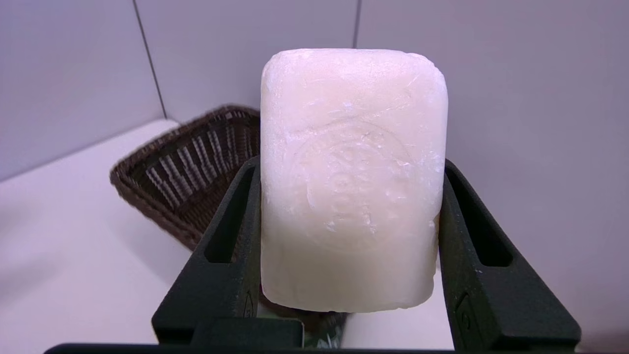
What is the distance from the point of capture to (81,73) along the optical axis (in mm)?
465

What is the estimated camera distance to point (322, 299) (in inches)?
4.42

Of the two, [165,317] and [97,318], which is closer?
[165,317]

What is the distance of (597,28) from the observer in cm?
21.1

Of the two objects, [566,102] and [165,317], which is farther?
[566,102]

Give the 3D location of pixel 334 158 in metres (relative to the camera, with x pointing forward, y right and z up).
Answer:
(0.106, 0.006, 0.008)

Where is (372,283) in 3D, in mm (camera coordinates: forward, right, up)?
(110, 19, -35)

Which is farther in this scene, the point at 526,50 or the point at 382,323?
the point at 382,323

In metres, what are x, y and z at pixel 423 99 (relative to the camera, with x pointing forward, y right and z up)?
(0.103, 0.034, 0.026)

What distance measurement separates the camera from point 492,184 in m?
0.302

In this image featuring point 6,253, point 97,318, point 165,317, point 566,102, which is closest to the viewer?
point 165,317

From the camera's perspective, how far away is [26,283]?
1.145 ft

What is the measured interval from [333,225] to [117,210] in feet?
1.483

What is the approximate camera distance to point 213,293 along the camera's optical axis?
0.248 feet

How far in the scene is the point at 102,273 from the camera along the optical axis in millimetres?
367

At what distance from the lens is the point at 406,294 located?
0.110 m

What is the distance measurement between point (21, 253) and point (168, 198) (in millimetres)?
173

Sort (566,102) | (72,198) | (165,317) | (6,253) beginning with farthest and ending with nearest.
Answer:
1. (72,198)
2. (6,253)
3. (566,102)
4. (165,317)

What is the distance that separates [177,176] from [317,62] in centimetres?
38.6

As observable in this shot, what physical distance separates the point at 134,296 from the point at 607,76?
46.4 centimetres

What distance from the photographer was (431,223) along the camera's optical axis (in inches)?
4.29

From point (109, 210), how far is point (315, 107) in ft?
1.511

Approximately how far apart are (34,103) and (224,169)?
0.283m
